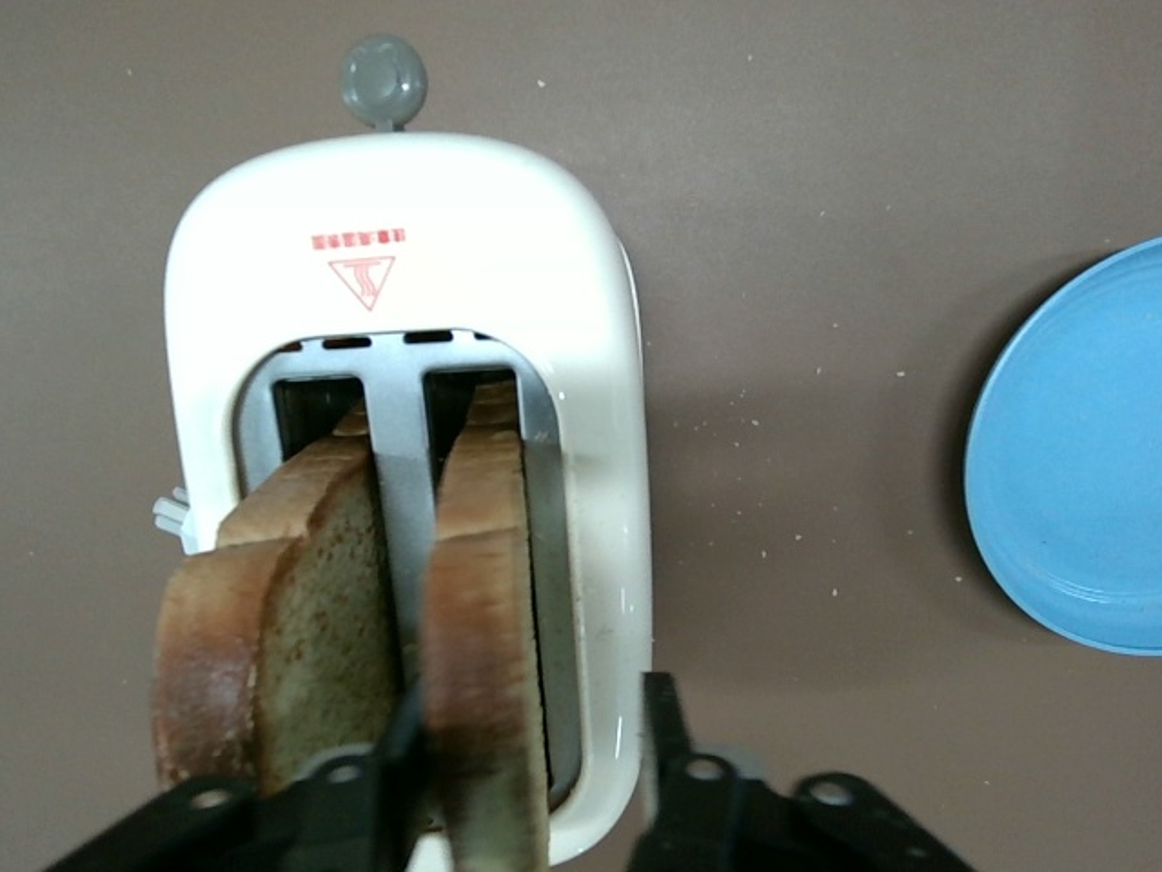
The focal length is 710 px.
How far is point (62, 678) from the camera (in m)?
0.39
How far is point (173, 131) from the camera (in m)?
0.33
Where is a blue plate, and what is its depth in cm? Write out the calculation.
Location: (1063, 467)
Endpoints: (1063, 287), (1063, 634)
Span in pixels = 634 - 287 = 347 px
True span ≈ 16.7 cm
Distance = focal length * true span / span in pixels = 710 * 16.7 / 347 = 34.2 cm
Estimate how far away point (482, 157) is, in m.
0.17
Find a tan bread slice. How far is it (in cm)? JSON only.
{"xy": [478, 644], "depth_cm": 12.6}
